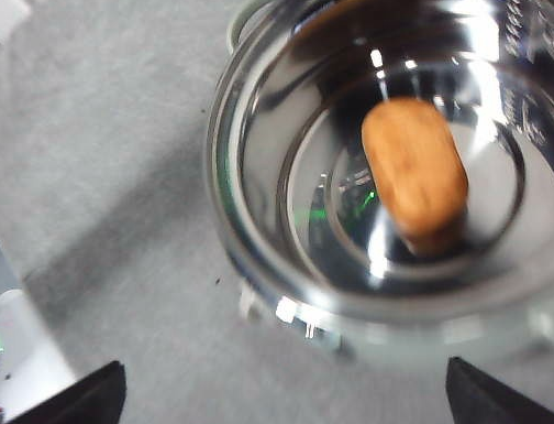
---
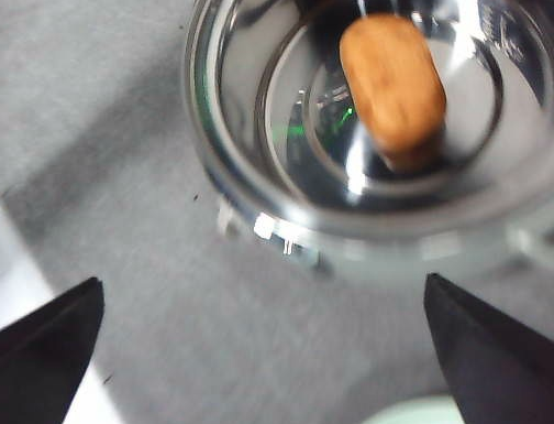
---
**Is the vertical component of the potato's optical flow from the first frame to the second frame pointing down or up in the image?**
Up.

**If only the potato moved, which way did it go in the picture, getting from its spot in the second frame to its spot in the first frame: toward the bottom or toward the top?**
Toward the bottom.

